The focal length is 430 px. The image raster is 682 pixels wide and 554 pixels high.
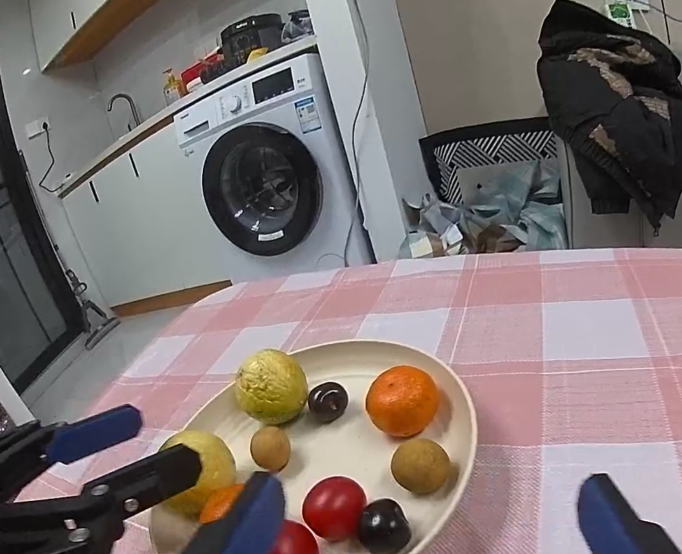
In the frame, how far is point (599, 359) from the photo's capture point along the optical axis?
9.10 inches

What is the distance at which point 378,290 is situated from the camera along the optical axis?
1.383ft

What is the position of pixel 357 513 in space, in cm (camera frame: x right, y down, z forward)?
(0.4, 10.4, 17.0)

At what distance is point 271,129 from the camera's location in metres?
1.306

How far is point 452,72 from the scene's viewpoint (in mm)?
1556

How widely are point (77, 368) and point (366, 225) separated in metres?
1.695

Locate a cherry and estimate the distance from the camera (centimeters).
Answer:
[385,527], 15.5 centimeters

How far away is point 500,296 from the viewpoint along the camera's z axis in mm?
340

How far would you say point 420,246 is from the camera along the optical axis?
1.311 meters

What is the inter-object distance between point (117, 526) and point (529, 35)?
1.782 metres

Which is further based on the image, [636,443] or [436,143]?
[436,143]

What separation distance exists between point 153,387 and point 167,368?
0.029 meters

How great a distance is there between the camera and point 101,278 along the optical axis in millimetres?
2231

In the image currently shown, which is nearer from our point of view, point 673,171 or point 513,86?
point 673,171

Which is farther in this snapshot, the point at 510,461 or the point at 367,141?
the point at 367,141

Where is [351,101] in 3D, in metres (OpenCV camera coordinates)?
(0.009, -0.541, 1.241)

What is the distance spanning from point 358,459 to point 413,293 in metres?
0.198

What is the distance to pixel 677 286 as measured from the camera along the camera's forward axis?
10.66 inches

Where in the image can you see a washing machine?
[261, 159]
